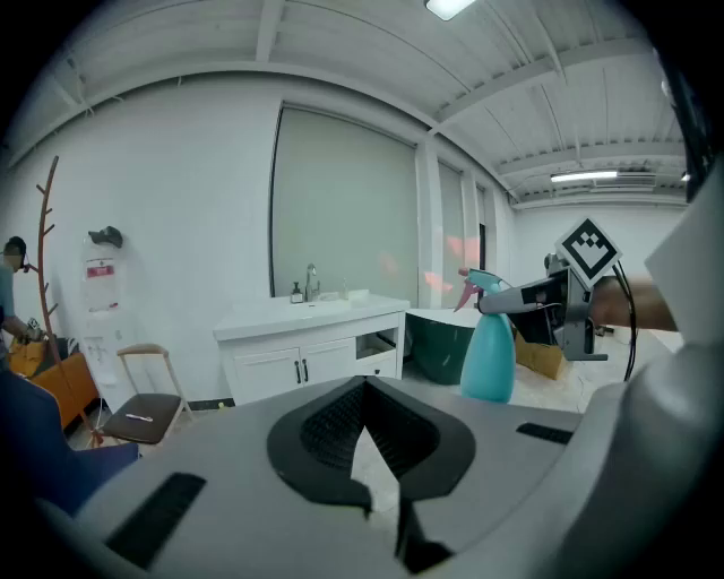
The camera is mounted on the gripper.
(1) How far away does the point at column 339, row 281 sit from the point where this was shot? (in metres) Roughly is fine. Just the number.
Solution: 1.4
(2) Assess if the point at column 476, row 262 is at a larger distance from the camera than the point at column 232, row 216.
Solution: Yes.
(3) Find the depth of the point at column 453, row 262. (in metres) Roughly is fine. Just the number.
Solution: 2.2
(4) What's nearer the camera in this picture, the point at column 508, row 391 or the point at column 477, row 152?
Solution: point at column 508, row 391
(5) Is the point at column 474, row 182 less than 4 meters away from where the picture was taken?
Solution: Yes.
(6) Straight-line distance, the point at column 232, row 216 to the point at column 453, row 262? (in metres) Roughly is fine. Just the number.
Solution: 2.5
